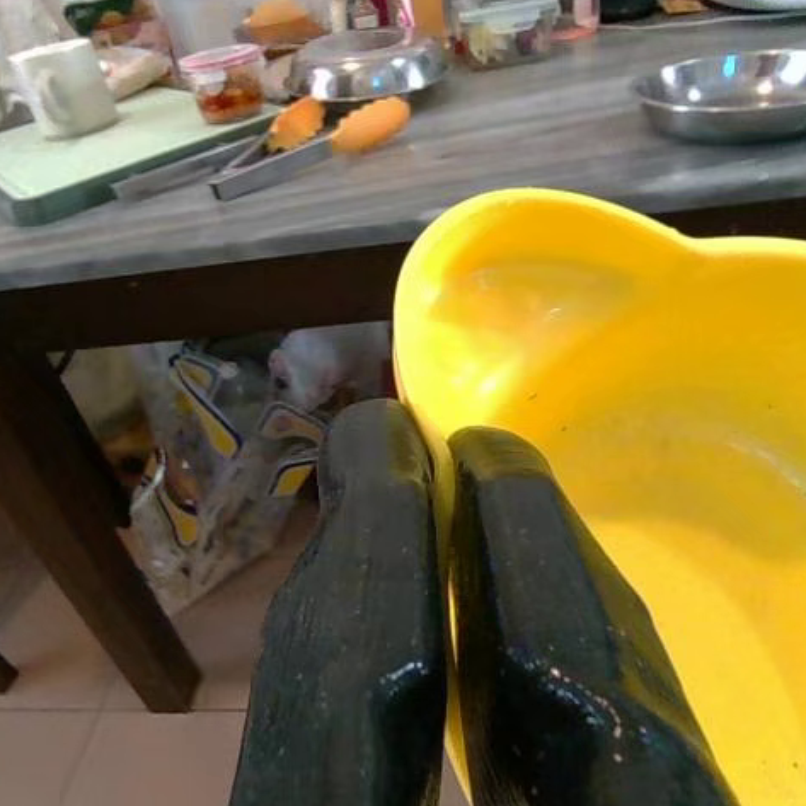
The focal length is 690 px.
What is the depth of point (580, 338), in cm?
14.6
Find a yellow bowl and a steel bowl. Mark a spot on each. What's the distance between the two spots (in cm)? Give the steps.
Yellow bowl: at (721, 396), depth ~ 14.8 cm
Steel bowl: at (362, 63), depth ~ 66.2 cm
Offset across the image ~ 33.7 cm
Depth offset = 66.2 - 14.8 = 51.4 cm
Distance = sqrt(offset across the image**2 + depth offset**2) = sqrt(33.7**2 + 51.4**2) = 61.5 cm
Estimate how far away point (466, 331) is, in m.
0.133
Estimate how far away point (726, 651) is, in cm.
13.0
